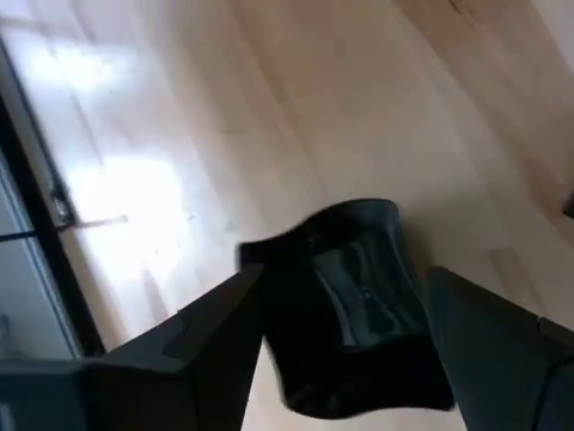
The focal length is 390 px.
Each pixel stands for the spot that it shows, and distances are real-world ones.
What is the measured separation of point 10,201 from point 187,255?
200 mm

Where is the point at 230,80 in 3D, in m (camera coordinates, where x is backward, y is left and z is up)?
(-0.221, 0.031, 0.076)

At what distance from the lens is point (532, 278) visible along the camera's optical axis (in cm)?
14.9

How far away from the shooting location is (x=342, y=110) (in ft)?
0.607

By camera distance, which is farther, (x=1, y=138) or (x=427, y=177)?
(x=1, y=138)

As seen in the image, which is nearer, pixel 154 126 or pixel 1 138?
pixel 154 126

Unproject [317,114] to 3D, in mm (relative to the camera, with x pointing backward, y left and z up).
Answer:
(-193, -15, 50)

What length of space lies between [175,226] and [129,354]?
0.698 ft

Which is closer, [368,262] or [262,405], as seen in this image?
[368,262]

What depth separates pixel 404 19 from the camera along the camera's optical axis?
162 mm

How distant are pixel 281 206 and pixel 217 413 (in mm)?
151

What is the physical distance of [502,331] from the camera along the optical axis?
68 millimetres

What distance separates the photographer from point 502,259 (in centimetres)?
15.4

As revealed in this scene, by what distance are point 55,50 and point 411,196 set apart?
0.296 meters

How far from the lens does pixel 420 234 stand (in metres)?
0.172

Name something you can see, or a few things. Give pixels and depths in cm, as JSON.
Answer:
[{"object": "small glossy black dish", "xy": [350, 301], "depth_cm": 18.3}]

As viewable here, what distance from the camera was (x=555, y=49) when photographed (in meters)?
0.134

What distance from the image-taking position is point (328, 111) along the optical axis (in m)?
0.189
